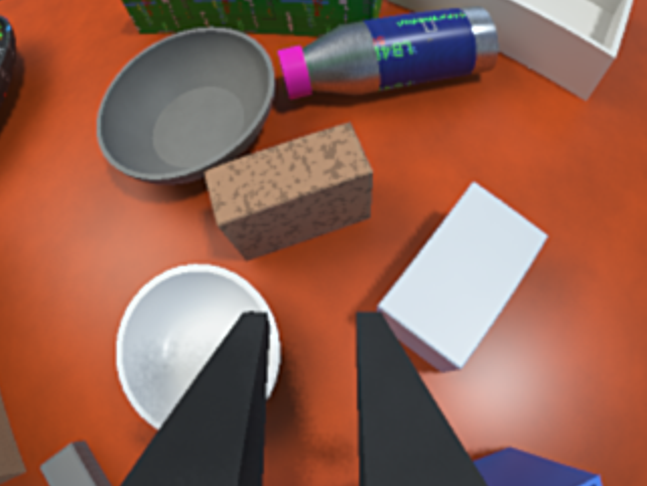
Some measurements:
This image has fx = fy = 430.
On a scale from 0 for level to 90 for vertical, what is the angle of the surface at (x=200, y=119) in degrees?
0°
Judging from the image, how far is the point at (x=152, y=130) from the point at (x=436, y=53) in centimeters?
18.0 centimetres
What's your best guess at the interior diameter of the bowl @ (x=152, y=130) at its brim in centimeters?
10.4 centimetres
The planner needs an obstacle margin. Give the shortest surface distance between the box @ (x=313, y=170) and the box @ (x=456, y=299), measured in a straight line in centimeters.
3.5 centimetres
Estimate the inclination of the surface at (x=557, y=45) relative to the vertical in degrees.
0°
